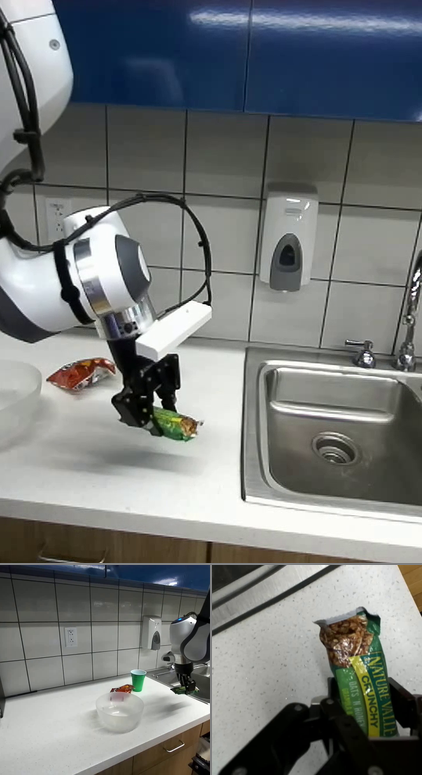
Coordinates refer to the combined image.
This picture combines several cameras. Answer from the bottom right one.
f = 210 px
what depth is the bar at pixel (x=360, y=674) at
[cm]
14.3 cm
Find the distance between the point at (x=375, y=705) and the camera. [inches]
5.6 in
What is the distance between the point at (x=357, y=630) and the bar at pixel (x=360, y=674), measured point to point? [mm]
30 mm
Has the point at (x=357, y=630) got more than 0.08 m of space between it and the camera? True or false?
True
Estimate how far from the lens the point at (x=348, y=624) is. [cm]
14.7 cm
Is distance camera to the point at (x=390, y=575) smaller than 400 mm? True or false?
True
